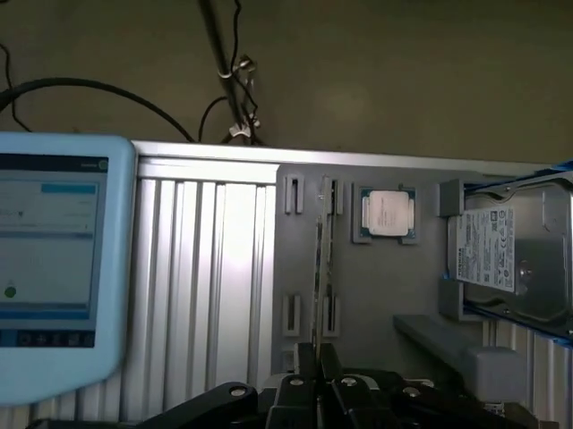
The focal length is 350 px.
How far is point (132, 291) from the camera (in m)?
0.333
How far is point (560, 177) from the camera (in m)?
0.215
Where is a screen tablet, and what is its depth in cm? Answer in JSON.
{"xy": [54, 259], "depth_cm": 29.9}
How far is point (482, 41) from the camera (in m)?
1.287
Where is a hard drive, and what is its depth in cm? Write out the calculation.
Location: (511, 259)
Edge pixels: (510, 182), (510, 319)
Size in pixels = 319 - 182 = 137 px
Real size ≈ 10.1 cm
Depth = focal length × real size / size in pixels = 350 × 10.1 / 137 = 25.8 cm
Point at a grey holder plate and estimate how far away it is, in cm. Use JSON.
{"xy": [358, 286], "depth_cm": 33.8}
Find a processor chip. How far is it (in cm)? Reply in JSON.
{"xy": [386, 214], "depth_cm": 33.0}
